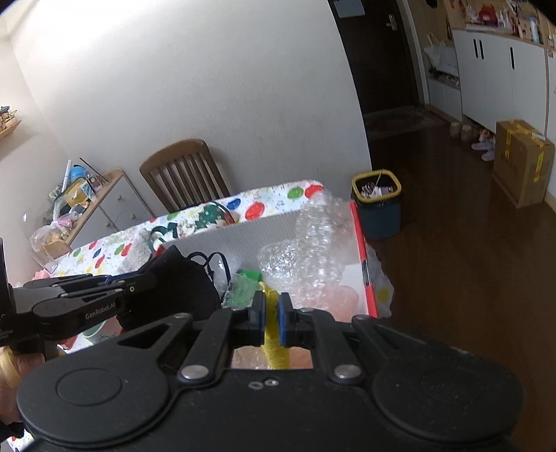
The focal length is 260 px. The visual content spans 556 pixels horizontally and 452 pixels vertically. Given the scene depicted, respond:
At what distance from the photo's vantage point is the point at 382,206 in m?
1.13

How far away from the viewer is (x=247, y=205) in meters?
0.55

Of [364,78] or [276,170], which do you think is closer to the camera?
[276,170]

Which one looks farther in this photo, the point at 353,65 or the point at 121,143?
the point at 353,65

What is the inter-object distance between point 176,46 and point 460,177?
1834 millimetres

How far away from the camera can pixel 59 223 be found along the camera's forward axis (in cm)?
86.8

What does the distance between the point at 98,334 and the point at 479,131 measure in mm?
2586

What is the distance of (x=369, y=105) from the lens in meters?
2.38

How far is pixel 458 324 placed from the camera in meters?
0.81

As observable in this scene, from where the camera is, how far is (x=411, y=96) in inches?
89.30

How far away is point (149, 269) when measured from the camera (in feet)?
0.82

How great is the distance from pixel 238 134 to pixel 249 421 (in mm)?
1246

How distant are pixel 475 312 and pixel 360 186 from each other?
0.84 metres

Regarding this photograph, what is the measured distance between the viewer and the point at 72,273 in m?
0.66

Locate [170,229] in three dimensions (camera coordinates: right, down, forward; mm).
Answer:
(-206, -14, 498)

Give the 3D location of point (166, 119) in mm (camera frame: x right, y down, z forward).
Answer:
(-511, -572, 1090)

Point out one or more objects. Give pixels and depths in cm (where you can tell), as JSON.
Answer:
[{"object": "cardboard carton", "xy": [521, 160]}, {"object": "yellow sponge cloth", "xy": [275, 348]}, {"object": "black cloth", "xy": [181, 289], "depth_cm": 26.3}]
